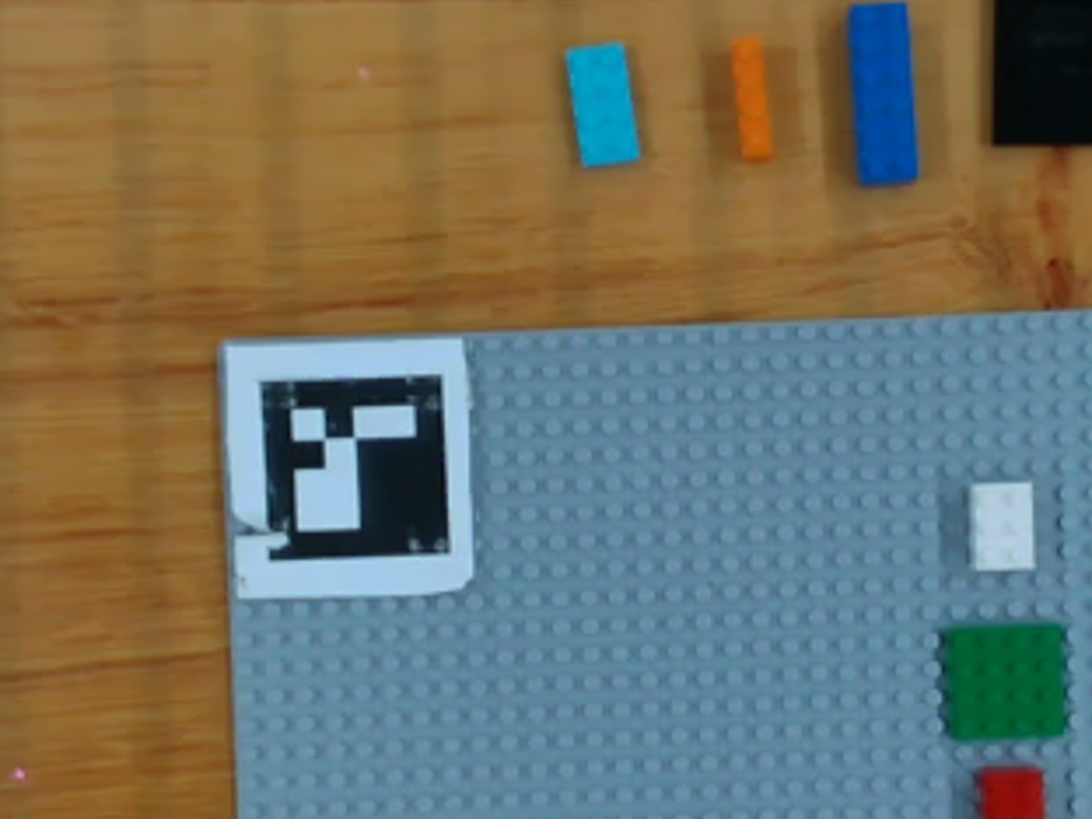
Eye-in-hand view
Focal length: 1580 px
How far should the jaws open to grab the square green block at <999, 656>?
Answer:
Approx. 3.3 cm
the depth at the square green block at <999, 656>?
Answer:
Approx. 44.2 cm
